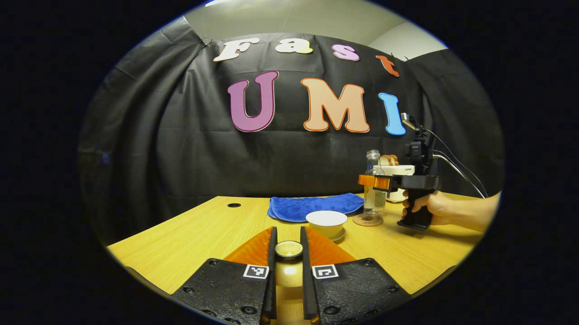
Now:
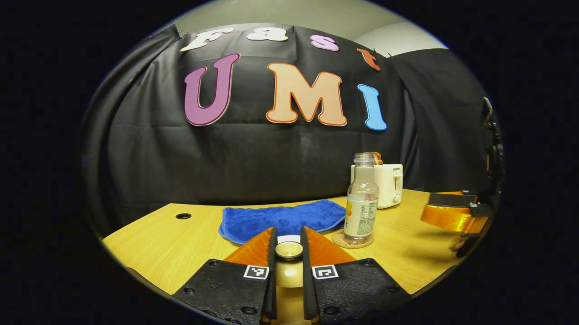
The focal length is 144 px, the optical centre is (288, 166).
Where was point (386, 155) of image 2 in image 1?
[403, 157]
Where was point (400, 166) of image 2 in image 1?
[412, 167]
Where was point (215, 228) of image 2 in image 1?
[263, 213]
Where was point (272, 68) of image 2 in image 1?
[304, 83]
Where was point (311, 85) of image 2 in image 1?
[338, 98]
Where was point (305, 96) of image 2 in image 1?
[333, 107]
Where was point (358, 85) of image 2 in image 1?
[379, 94]
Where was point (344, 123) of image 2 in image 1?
[367, 129]
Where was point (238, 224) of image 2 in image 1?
[284, 207]
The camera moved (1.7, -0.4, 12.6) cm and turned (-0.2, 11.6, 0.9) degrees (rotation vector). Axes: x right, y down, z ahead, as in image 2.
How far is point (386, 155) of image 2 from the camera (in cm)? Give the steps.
Same point in image 1: (403, 157)
Lens distortion: too large to triangulate
Depth by eye ≈ 61.2 cm
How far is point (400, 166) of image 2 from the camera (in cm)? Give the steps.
Same point in image 1: (412, 167)
Lens distortion: too large to triangulate
Depth by eye ≈ 36.4 cm
